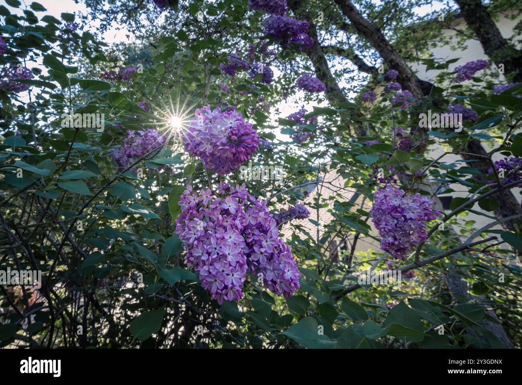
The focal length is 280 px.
**From this vantage point, how far off is the green leaf located at (308, 334) (centimeters)? No need to be exact. Don't use digits.**
thirty-nine centimetres

